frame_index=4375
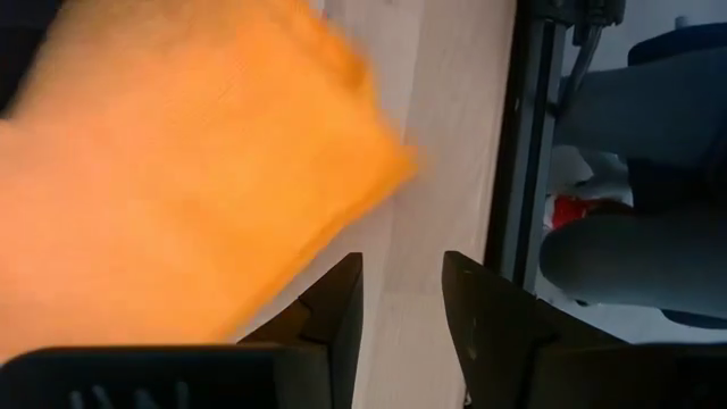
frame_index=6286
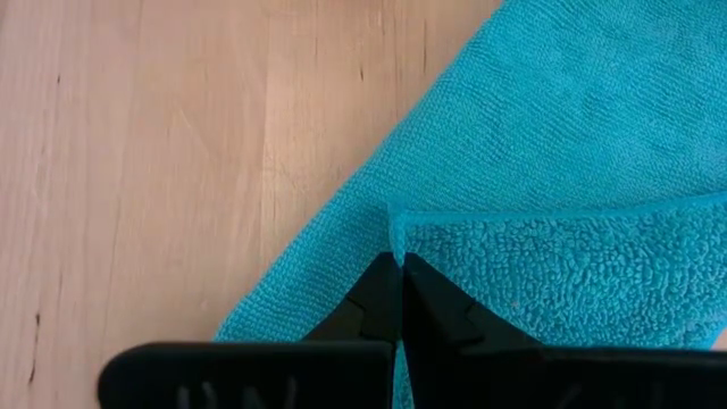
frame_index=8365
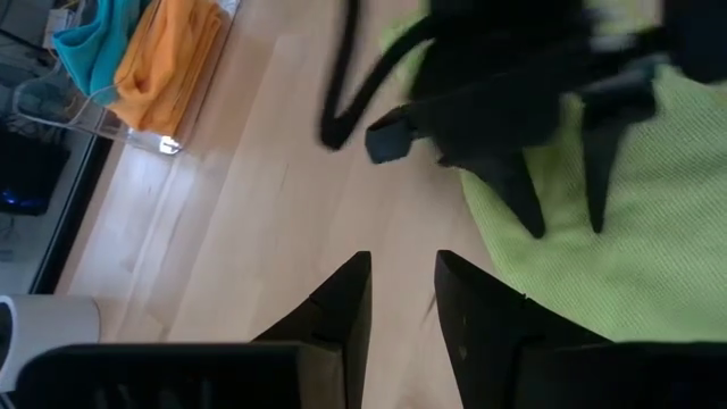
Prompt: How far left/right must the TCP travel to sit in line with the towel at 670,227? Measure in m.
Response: 0.153 m right.

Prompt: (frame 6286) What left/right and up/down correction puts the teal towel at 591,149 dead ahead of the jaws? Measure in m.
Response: 0.067 m right / 0.032 m up.

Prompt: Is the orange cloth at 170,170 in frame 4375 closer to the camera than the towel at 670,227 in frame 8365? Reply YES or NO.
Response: YES.

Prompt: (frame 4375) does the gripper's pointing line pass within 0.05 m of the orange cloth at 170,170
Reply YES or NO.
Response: NO.

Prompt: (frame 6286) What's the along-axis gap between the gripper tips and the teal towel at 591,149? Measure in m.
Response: About 0.028 m.

